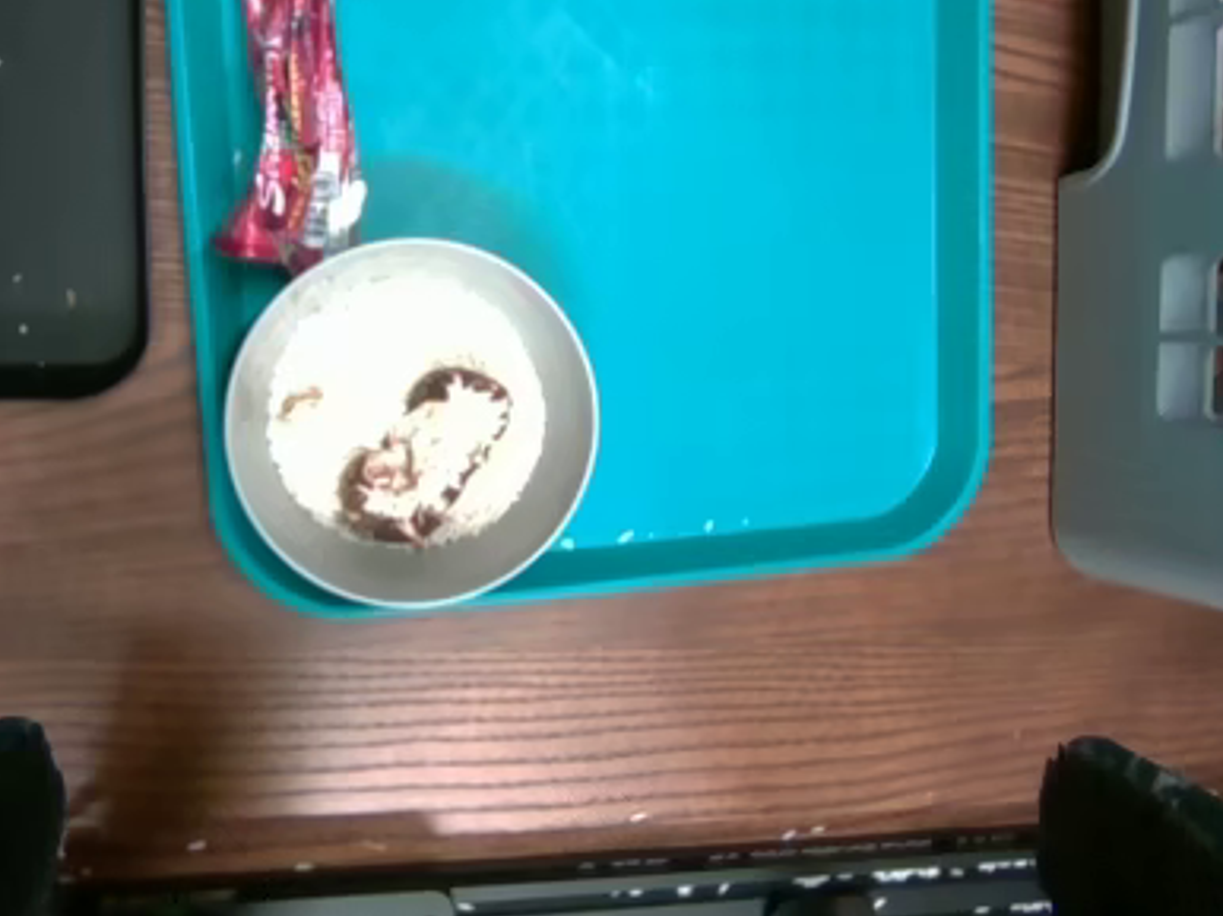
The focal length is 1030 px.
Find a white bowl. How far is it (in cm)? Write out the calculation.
Location: (372, 572)
Edges: (226, 423), (597, 423)
Span in pixels = 597 - 226 = 371 px
Actual span ≈ 12.3 cm
Distance from the camera = focal length × actual span / span in pixels = 1030 × 12.3 / 371 = 34.1 cm
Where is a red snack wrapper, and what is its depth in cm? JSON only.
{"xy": [293, 220], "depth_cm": 32.7}
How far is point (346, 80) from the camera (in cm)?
36.0
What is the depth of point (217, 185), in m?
0.348
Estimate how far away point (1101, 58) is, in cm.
42.5
